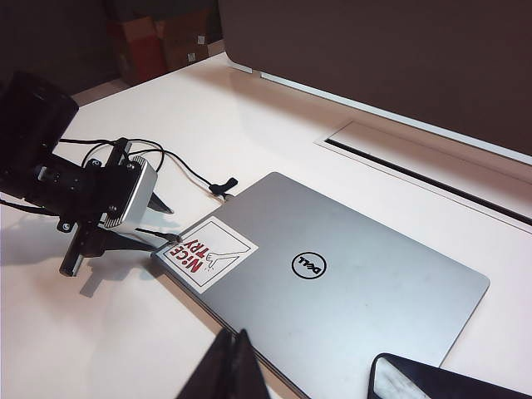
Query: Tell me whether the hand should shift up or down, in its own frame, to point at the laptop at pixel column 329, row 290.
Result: Down.
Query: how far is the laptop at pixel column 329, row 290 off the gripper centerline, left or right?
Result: 68 millimeters right.
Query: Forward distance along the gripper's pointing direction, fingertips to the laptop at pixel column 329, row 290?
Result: 237 millimeters.
